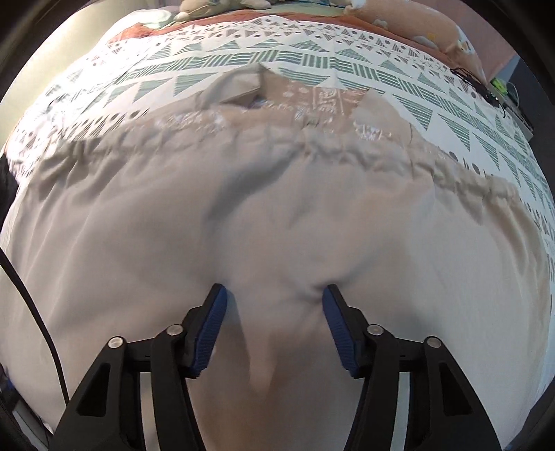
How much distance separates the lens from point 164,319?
0.128 meters

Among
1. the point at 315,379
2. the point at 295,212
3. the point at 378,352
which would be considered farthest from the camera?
the point at 295,212

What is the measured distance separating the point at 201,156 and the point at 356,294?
0.547 ft

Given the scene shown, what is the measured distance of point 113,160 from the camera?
0.182 metres

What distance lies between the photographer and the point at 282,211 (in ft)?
0.523

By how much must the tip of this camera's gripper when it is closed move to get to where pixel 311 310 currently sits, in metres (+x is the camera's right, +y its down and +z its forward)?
(0.021, 0.008, 0.001)

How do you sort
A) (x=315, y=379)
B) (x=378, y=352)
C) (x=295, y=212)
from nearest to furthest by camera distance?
(x=378, y=352) < (x=315, y=379) < (x=295, y=212)

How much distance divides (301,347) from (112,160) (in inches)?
10.02

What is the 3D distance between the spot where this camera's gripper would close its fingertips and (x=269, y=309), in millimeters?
10

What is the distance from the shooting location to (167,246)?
148 millimetres

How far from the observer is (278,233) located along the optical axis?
0.499 ft

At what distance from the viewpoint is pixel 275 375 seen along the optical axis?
0.115m

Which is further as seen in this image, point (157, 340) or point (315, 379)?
point (315, 379)

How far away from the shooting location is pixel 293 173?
17.2 cm

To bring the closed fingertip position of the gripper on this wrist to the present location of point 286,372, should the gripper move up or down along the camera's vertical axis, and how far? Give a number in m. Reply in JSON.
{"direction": "down", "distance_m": 0.045}

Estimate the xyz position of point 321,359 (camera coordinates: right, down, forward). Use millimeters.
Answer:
(27, 73, 115)

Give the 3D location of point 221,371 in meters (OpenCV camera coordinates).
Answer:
(-0.033, 0.081, 0.113)

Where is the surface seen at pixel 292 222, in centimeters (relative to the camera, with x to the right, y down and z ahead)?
(1.2, -1.1, 15.6)

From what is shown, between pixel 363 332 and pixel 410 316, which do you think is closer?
pixel 363 332

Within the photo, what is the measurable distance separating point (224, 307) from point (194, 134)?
17.3 centimetres

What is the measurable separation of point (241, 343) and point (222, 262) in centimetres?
5.5

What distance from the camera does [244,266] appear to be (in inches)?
5.66

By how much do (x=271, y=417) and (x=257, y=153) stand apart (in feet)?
0.649

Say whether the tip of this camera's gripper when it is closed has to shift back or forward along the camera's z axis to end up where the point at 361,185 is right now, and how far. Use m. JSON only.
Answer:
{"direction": "forward", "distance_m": 0.041}

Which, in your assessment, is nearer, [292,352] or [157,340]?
[157,340]

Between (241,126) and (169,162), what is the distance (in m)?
0.080

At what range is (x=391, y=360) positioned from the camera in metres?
0.063
